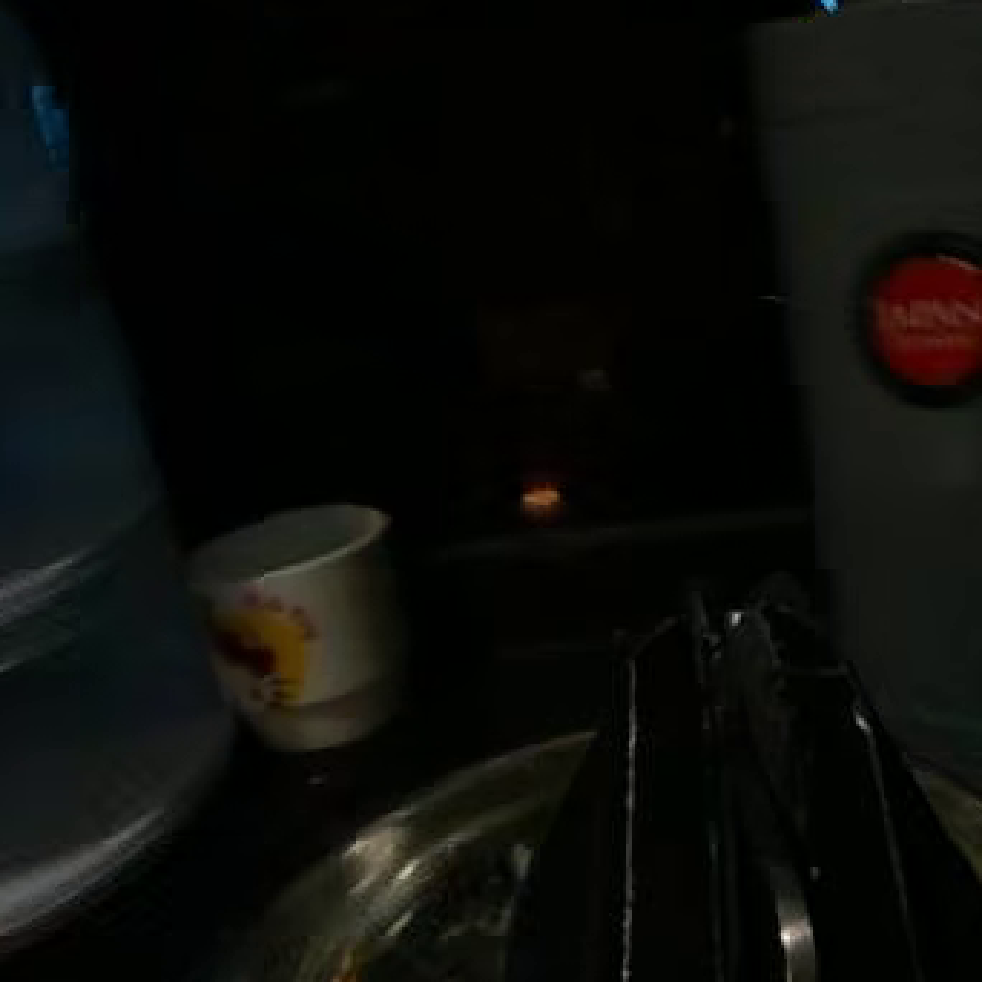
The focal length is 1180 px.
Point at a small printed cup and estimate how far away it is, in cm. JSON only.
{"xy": [297, 592], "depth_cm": 45.2}
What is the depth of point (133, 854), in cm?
38.5
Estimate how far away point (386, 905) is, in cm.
23.8
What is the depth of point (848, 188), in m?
0.317
